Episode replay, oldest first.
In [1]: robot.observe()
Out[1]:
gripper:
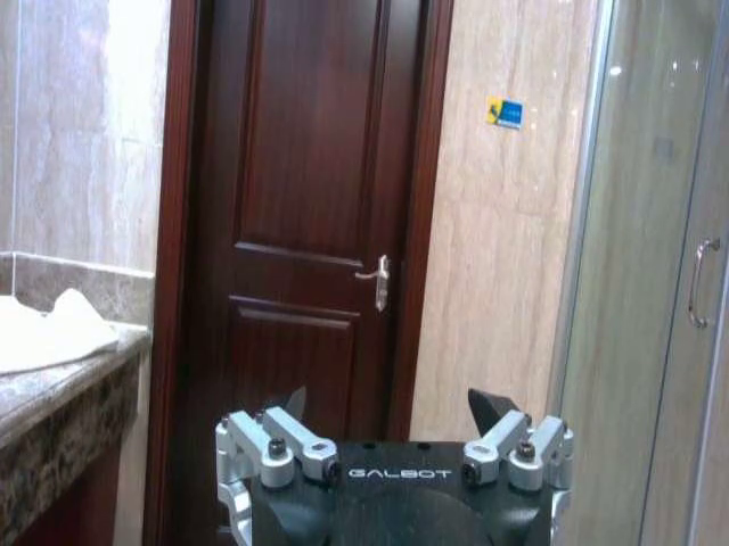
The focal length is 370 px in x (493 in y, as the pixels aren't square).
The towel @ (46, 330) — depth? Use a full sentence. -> In this image, the depth of the towel @ (46, 330) is roughly 0.823m.
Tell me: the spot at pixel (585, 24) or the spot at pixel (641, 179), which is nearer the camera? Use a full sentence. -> Checking the spot at pixel (585, 24) against the spot at pixel (641, 179), the one with less depth is the spot at pixel (641, 179).
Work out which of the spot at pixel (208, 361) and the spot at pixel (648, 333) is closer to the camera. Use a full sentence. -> In the depth comparison of the spot at pixel (208, 361) and the spot at pixel (648, 333), the closer one is the spot at pixel (648, 333).
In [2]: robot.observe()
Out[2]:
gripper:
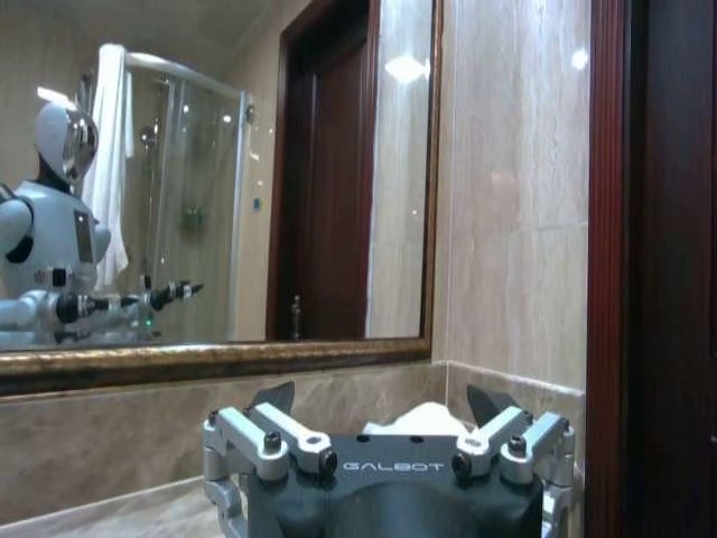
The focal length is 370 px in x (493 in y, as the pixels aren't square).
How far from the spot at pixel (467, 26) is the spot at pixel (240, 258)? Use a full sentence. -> The direct distance between the spot at pixel (240, 258) and the spot at pixel (467, 26) works out to 1.625m.
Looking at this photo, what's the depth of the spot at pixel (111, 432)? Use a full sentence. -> The camera is separated from the spot at pixel (111, 432) by 0.528m.
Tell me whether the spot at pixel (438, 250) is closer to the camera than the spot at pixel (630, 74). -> No.
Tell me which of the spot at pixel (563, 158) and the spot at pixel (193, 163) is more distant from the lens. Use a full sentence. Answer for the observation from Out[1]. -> Seen from the camera, of the spot at pixel (563, 158) and the spot at pixel (193, 163) the further one is the spot at pixel (563, 158).
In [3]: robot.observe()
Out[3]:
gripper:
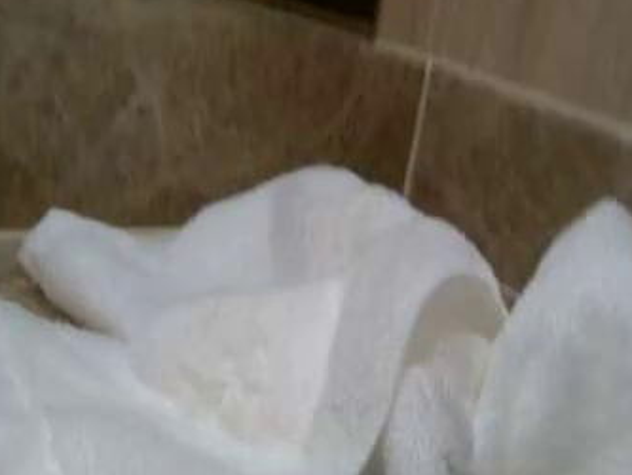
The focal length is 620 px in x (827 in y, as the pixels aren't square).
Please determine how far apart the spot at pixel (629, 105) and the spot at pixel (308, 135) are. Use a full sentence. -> The straight-line distance between the spot at pixel (629, 105) and the spot at pixel (308, 135) is 0.230m.
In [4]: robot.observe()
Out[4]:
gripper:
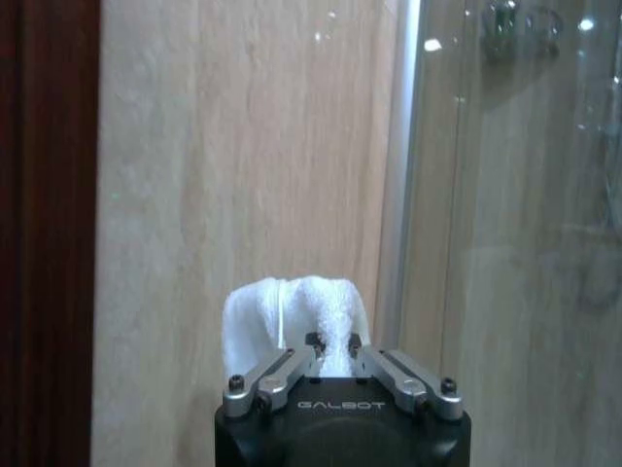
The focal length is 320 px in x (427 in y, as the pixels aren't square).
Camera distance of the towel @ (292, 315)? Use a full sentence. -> The camera is separated from the towel @ (292, 315) by 0.223m.
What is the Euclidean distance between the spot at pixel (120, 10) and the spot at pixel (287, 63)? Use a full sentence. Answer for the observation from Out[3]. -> The estimated distance from the spot at pixel (287, 63) to the spot at pixel (120, 10) is 0.118m.
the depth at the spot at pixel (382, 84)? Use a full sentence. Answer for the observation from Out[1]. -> The spot at pixel (382, 84) has a depth from the camera of 1.243m.
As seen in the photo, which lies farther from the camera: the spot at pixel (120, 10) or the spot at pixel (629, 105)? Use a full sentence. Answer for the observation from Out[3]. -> From the camera's viewpoint, the farther of the spot at pixel (120, 10) and the spot at pixel (629, 105) is the spot at pixel (629, 105).
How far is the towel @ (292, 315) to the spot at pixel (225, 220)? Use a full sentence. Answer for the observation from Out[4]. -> As the crow flies, the towel @ (292, 315) to the spot at pixel (225, 220) is 0.173m.
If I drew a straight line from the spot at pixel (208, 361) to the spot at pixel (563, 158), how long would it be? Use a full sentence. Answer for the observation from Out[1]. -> From the spot at pixel (208, 361) to the spot at pixel (563, 158) it is 1.313m.
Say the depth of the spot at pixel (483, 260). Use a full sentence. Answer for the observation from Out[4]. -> The estimated depth of the spot at pixel (483, 260) from the camera is 0.557m.
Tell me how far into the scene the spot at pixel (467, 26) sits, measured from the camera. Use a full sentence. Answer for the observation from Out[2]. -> The spot at pixel (467, 26) is at a depth of 1.113m.
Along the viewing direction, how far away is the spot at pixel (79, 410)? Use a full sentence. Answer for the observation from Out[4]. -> The z-distance from the camera to the spot at pixel (79, 410) is 0.244m.
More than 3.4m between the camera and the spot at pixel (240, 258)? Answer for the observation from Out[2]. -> No.
